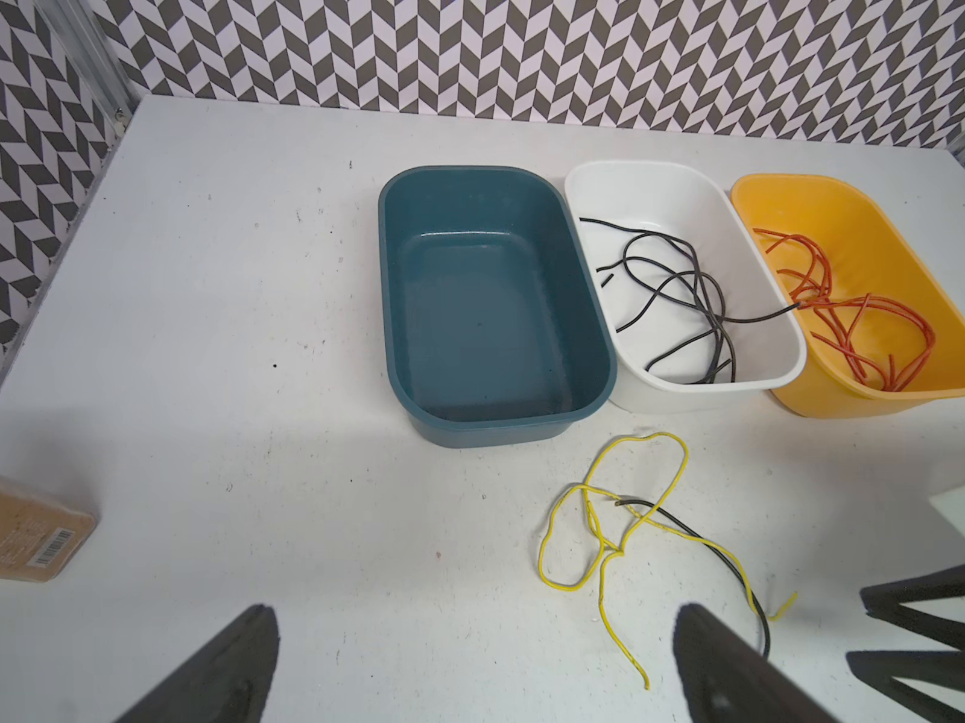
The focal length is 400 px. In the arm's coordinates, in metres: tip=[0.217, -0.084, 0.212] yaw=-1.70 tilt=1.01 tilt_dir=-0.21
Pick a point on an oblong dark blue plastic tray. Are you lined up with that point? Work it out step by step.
Oblong dark blue plastic tray: at (500, 352)
Spot straight below the gripper: (417, 644)
Offset right in the image: about 0.064 m
Offset up in the image: about 0.212 m
Image right, in the arm's axes = (cos(yaw), sin(yaw)) = (cos(-1.70), sin(-1.70)) = (-0.129, -0.992)
Image up, in the arm's axes = (-sin(yaw), cos(yaw)) = (0.992, -0.129)
Move = offset right * image right + offset up * image up = 0.064 * (-0.129, -0.992) + 0.212 * (0.992, -0.129) = (0.202, -0.091) m
New position = tip + move = (0.217, -0.084) + (0.202, -0.091) = (0.419, -0.175) m
Distance to move = sqrt(0.202^2 + (-0.091)^2) = 0.222 m
Lined up (within 0.02 m)? 0.222 >= 0.02, so no
